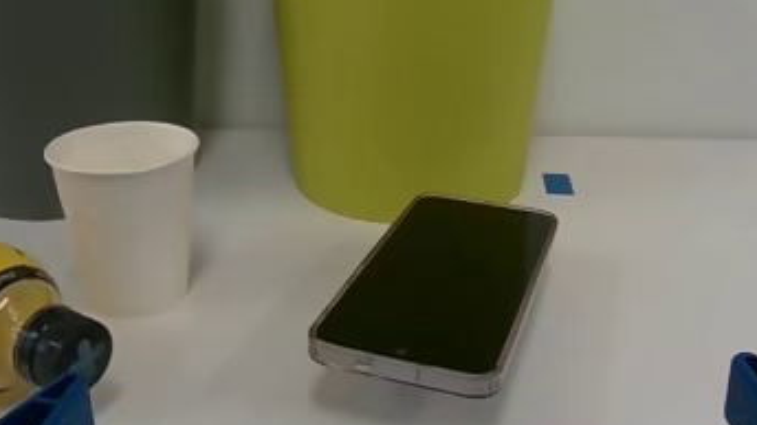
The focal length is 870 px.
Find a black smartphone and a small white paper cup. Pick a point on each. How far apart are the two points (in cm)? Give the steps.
Black smartphone: pixel (441, 296), depth ≈ 38.1 cm
Small white paper cup: pixel (128, 208), depth ≈ 40.0 cm
Difference across the image ≈ 14.9 cm
Depth difference = 40.0 − 38.1 = 1.9 cm
Distance = √(difference across the image² + depth difference²) = √(14.9² + 1.9²) = 15.0 cm
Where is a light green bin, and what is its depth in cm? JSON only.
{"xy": [412, 16], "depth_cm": 48.5}
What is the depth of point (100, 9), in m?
0.488
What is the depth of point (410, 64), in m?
0.498
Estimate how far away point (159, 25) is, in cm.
52.7
